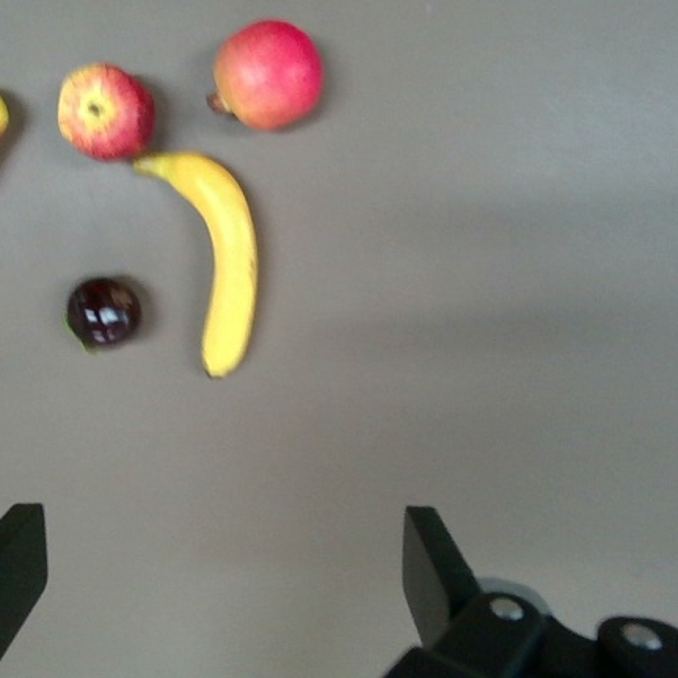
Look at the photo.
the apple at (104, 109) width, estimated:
6.9 centimeters
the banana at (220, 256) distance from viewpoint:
48.2 centimeters
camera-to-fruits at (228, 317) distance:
49.4 centimeters
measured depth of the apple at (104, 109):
43.5 centimeters
